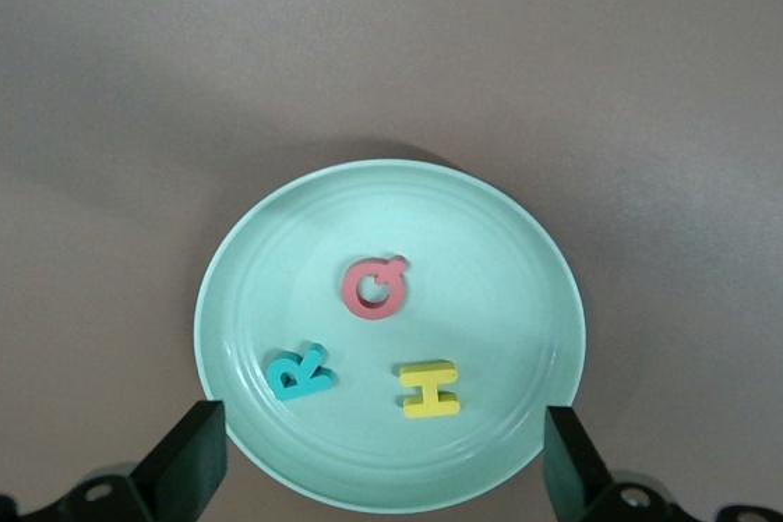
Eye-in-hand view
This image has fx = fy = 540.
For alignment with the green plate at column 491, row 304, what lateral step should the arm take, in centimetres? Answer: right 5cm
For this image, determine the depth of the green plate at column 491, row 304. Report lengths in centimetres. Answer: about 29cm
What is the up/down distance the TCP must travel in the tool frame to align with the green plate at column 491, row 304, in centimetres? Answer: up 1cm
